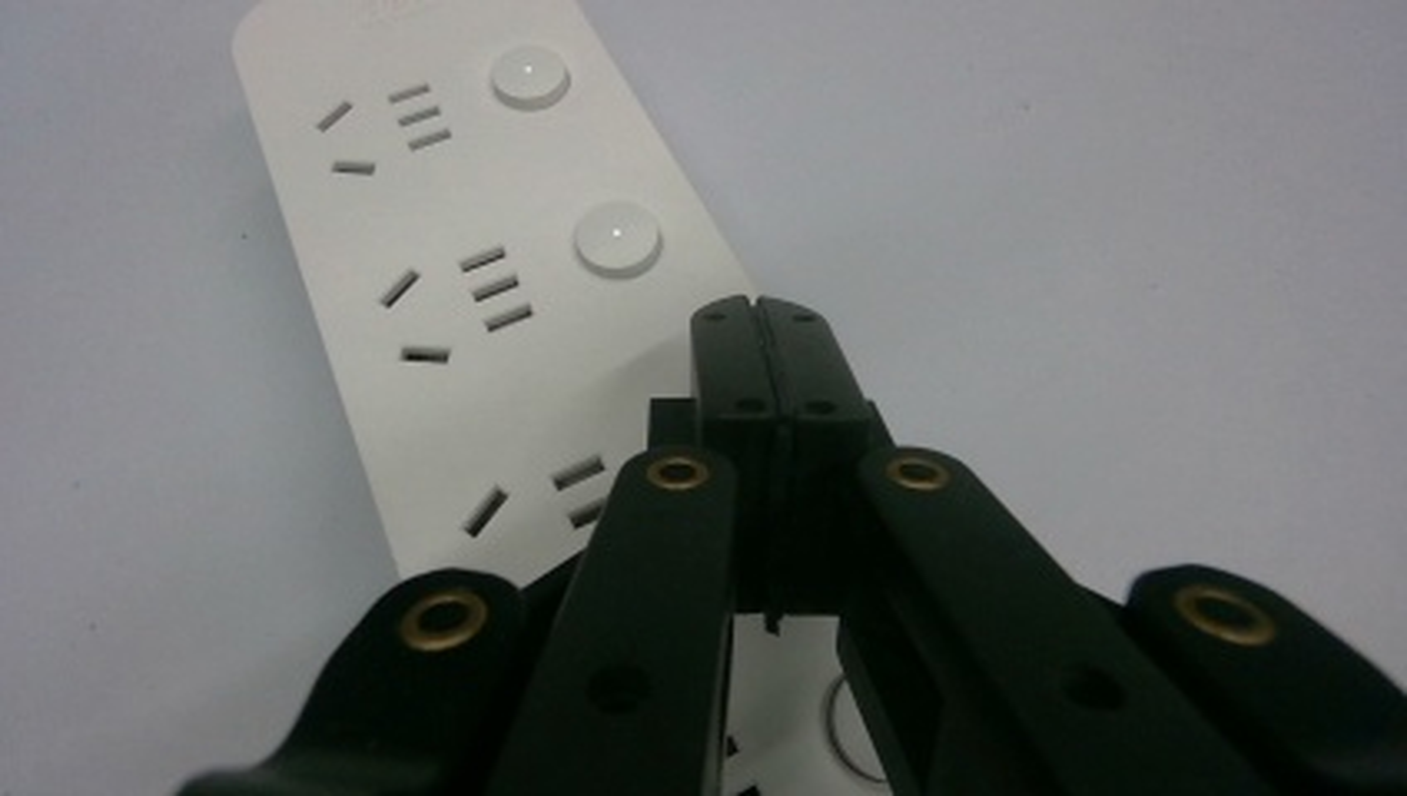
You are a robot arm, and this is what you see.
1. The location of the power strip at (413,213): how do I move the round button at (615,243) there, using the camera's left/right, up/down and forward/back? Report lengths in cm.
Left 3.6cm, up 0.6cm, forward 0.3cm
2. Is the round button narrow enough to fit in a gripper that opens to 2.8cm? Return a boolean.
True
